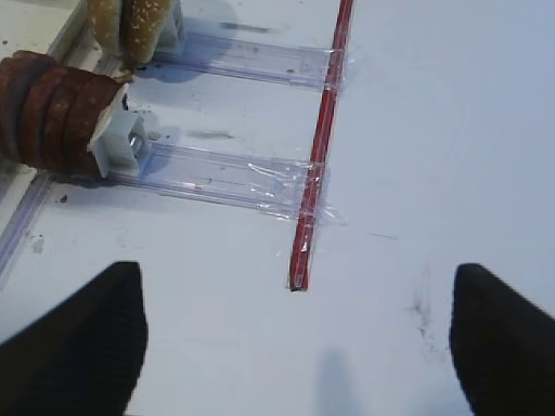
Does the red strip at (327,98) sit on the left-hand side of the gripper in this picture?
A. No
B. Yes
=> A.
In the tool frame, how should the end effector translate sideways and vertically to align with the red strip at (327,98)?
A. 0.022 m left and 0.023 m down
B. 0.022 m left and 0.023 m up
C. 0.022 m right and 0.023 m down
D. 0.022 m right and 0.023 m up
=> C.
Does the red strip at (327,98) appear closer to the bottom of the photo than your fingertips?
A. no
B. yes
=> A.
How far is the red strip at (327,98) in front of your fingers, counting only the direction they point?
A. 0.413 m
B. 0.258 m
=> B.
